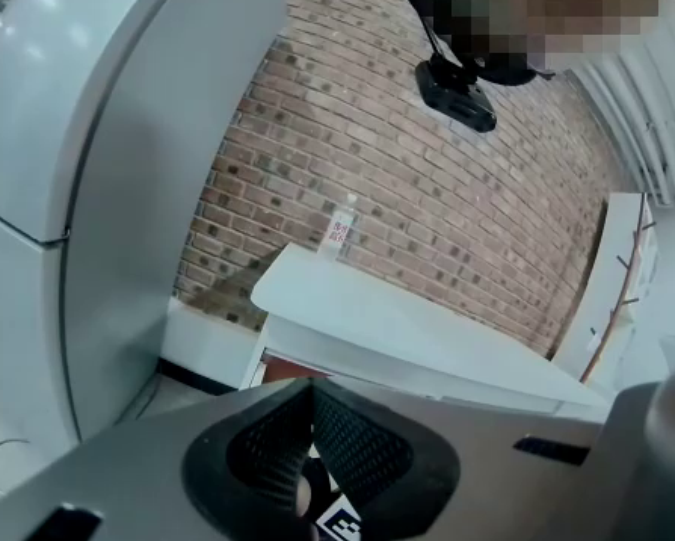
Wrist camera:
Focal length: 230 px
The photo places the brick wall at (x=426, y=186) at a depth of 82.7cm.
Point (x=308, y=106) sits 69.0cm from the camera.
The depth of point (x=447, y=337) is 45.8cm.
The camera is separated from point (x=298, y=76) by 65.6cm.
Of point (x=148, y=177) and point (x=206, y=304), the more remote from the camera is point (x=206, y=304).
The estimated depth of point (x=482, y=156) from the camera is 84.0cm.
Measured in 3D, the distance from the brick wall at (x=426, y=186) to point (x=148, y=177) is 87.4cm.
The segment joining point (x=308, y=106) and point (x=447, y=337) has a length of 81.9cm.
